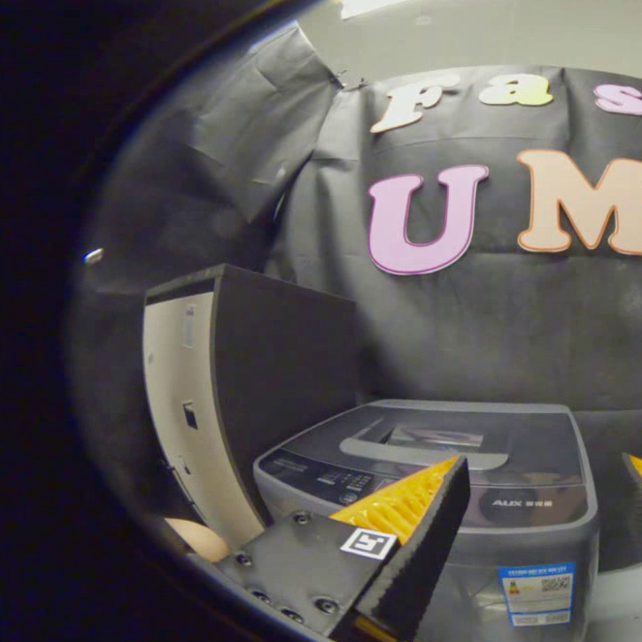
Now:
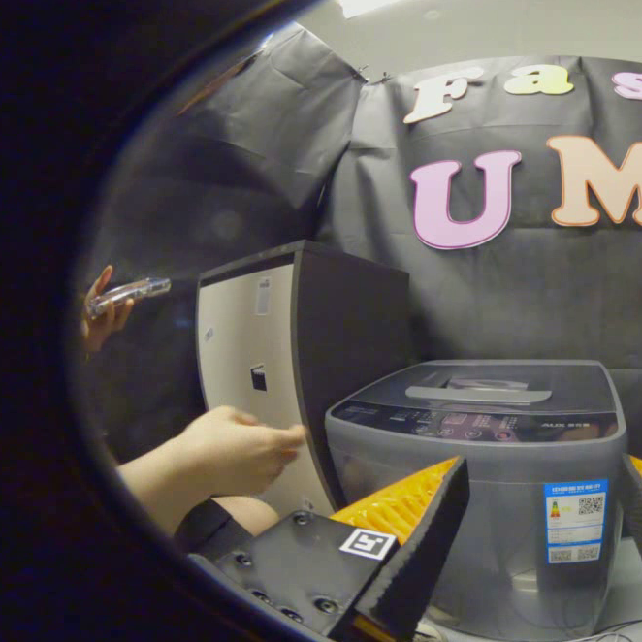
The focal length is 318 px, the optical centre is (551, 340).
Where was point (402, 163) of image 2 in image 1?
[363, 176]
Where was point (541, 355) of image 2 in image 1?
[502, 395]
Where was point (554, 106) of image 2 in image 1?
[530, 118]
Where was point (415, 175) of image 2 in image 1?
[374, 189]
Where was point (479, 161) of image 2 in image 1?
[443, 176]
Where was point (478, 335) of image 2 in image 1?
[434, 371]
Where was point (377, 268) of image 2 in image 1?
[315, 296]
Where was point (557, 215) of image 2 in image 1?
[524, 239]
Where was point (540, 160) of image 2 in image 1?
[509, 176]
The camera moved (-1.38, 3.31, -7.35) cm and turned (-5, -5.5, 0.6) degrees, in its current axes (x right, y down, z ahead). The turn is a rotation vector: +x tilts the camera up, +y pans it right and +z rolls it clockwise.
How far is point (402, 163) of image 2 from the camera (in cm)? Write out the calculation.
In image 1: (363, 176)
Lens distortion: too large to triangulate
Estimated depth ≈ 65.4 cm
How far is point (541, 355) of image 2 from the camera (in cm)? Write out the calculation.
In image 1: (502, 395)
Lens distortion: too large to triangulate
Estimated depth ≈ 70.2 cm
